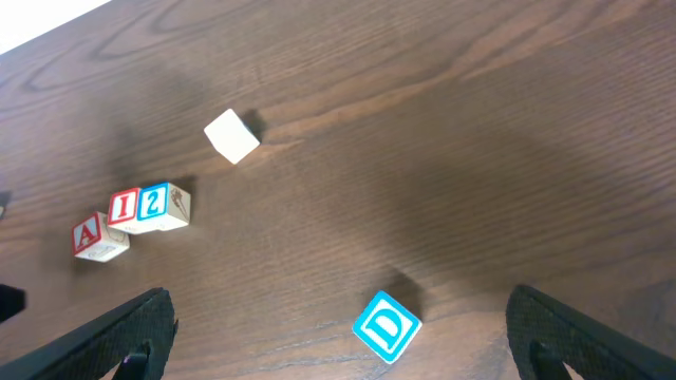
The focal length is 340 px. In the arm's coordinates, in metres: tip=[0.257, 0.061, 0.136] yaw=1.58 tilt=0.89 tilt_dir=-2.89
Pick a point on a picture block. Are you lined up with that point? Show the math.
Picture block: at (163, 198)
Spot straight below the gripper: (394, 328)
Offset right in the image ≈ -0.180 m
Offset up in the image ≈ 0.099 m
Image right, in the arm's axes = (cos(yaw), sin(yaw)) = (cos(1.58), sin(1.58)) = (-0.009, 1.000)
Image up, in the arm's axes = (-sin(yaw), cos(yaw)) = (-1.000, -0.009)
Move = offset right · image right + offset up · image up = -0.180 · (-0.009, 1.000) + 0.099 · (-1.000, -0.009) = (-0.097, -0.181) m
Target = tip + move = (0.257, 0.061) + (-0.097, -0.181) = (0.160, -0.120) m
Distance to move = √((-0.097)² + (-0.181)²) = 0.205 m
Lined up (within 0.02 m)? 0.205 ≥ 0.02, so no
